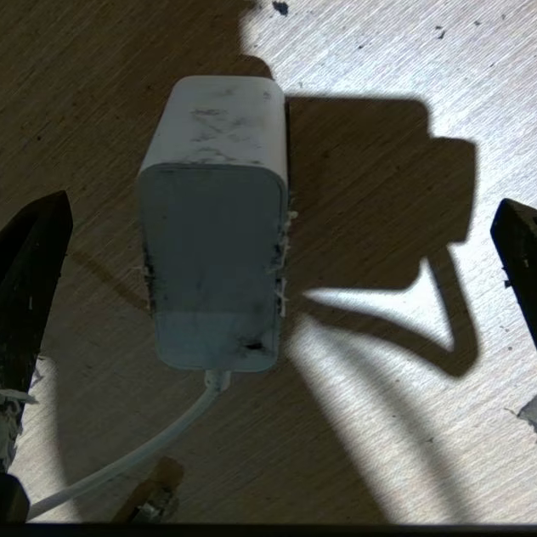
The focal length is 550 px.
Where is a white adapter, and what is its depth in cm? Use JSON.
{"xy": [215, 166], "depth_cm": 10.1}
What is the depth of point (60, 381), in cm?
19.3
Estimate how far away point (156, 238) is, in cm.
10.7
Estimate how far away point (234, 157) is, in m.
0.102
